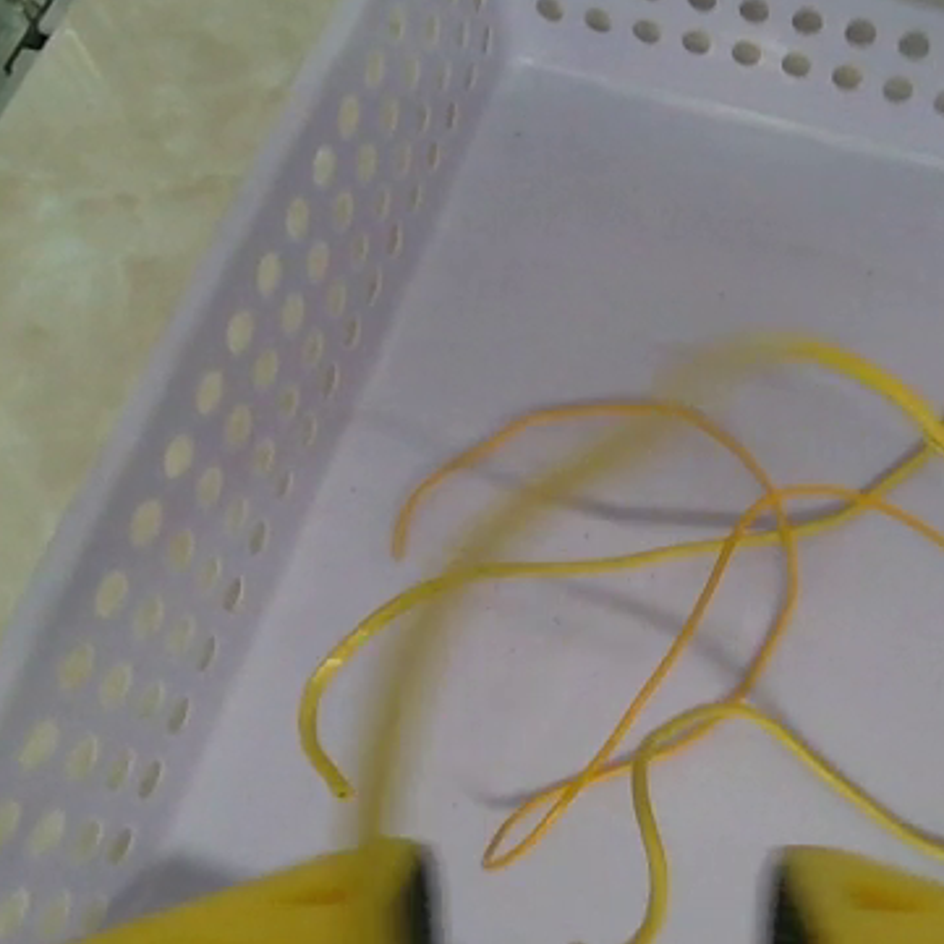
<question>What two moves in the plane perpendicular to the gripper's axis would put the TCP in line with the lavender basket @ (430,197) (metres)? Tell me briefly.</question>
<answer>You'd move 0.048 m to the left and 0.026 m up.</answer>
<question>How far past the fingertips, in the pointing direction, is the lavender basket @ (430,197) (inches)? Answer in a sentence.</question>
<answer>The forward distance from the fingertips along the approach axis to the lavender basket @ (430,197) is 9.1 in.</answer>
